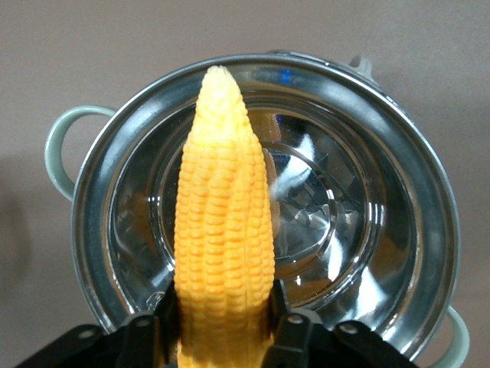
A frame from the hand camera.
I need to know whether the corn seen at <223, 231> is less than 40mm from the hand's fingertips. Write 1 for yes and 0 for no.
0
